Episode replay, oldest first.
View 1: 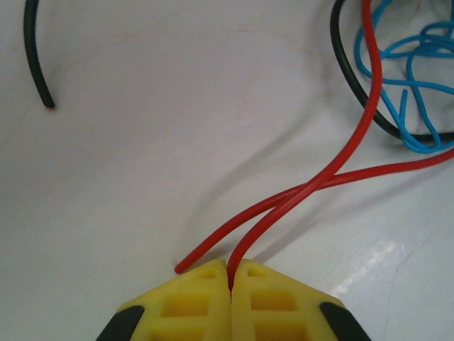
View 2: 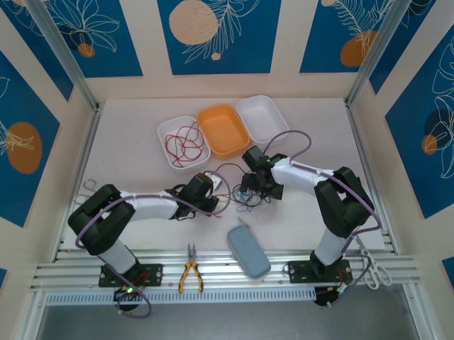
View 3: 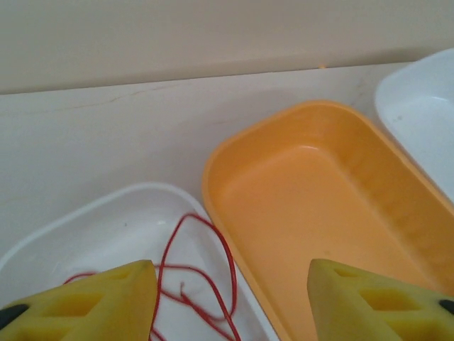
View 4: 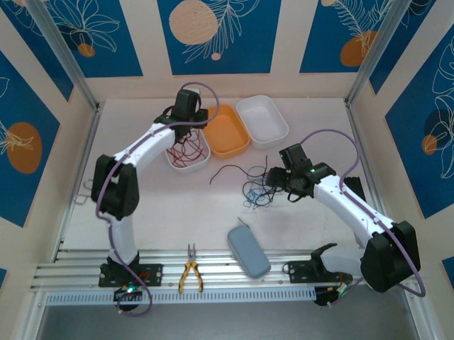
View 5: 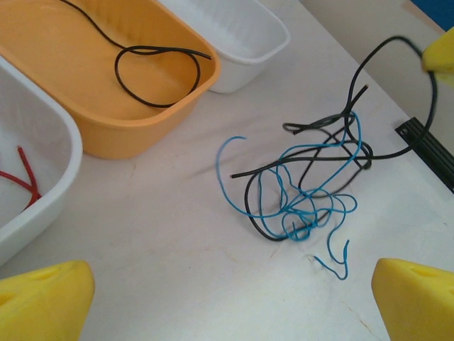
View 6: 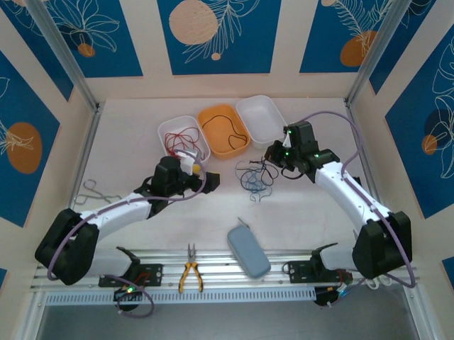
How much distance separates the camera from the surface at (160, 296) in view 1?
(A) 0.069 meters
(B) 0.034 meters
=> A
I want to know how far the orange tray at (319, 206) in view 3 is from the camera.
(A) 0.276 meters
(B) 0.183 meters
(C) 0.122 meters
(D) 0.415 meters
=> A
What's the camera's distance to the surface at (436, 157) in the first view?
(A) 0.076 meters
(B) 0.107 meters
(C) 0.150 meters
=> B
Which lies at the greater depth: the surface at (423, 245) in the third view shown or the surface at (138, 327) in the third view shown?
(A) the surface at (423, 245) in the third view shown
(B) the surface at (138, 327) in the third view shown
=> A
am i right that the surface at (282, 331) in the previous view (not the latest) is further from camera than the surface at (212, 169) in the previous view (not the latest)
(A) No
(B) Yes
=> A
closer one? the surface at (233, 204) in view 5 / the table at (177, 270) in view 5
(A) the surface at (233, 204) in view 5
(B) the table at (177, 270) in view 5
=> B
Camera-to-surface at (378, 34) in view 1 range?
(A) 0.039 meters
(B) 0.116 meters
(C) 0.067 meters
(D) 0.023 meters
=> B
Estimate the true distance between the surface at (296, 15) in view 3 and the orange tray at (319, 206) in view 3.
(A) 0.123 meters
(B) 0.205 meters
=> B
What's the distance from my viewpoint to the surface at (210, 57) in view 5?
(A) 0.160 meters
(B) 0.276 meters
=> B
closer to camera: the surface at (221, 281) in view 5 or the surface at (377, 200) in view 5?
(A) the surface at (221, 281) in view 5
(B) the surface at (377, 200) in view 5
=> A
